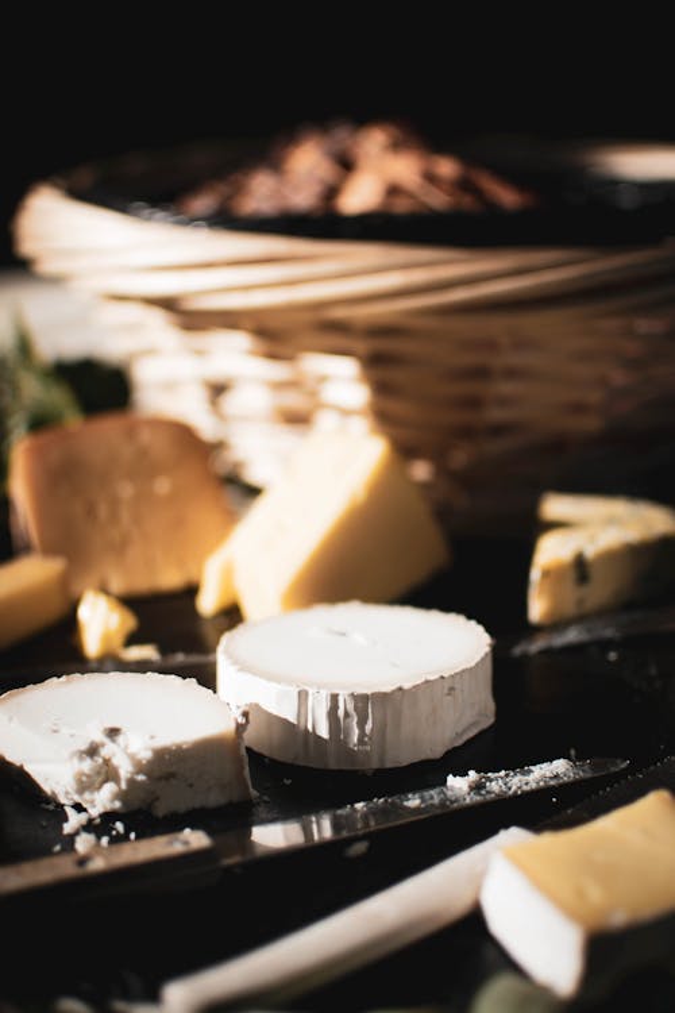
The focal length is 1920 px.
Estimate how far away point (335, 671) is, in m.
0.557
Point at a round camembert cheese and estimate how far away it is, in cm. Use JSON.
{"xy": [358, 682], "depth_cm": 54.9}
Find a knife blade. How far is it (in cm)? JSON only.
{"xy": [404, 807], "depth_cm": 51.3}
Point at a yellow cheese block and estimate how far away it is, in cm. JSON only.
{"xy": [328, 534], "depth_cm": 65.8}
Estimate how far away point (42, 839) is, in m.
0.512
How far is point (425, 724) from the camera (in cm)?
55.0
